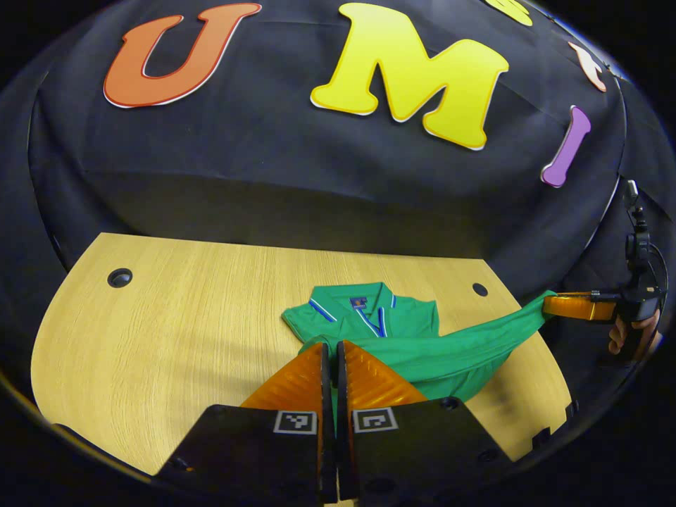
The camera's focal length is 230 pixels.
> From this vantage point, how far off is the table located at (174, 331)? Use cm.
29.3
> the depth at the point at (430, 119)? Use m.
0.289
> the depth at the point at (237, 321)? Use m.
0.351
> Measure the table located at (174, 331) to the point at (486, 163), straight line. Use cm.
71.2
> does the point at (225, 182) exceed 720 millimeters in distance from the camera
Nope.
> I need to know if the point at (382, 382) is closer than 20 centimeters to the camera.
Yep.
